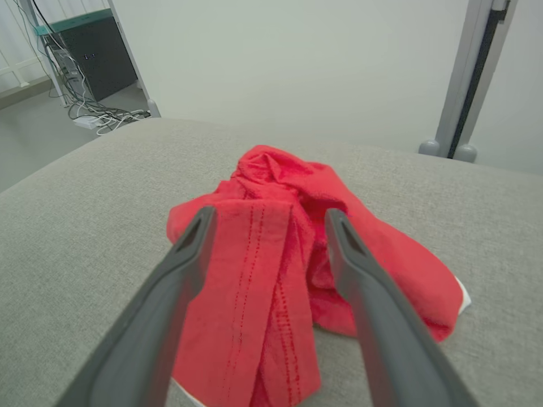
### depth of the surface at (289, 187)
Approximately 0.151m.

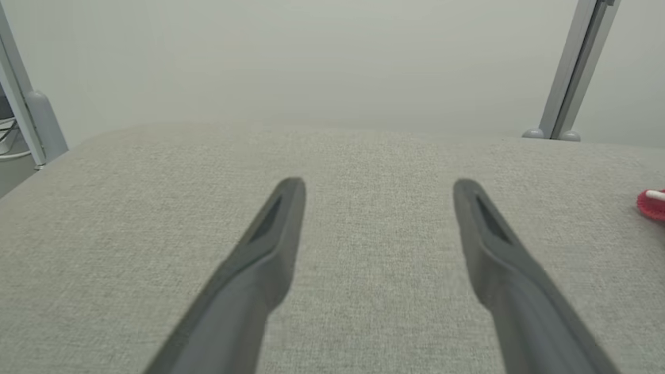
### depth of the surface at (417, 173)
Approximately 0.338m.

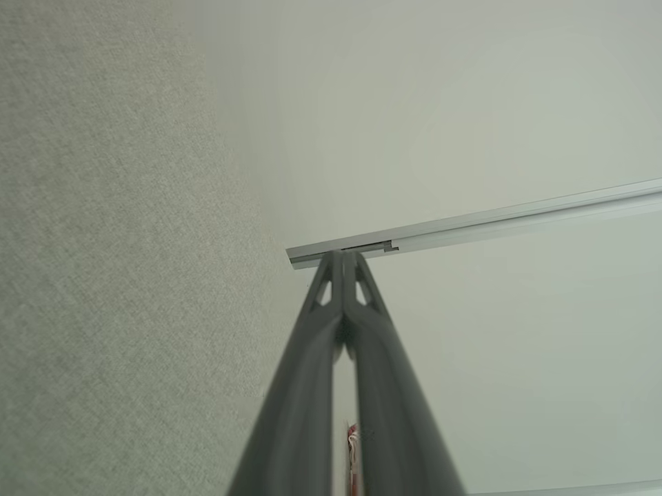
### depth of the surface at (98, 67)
Approximately 0.204m.

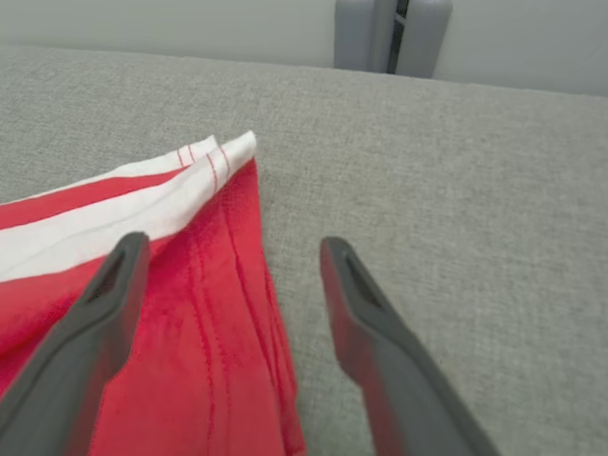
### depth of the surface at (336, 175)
Approximately 0.186m.

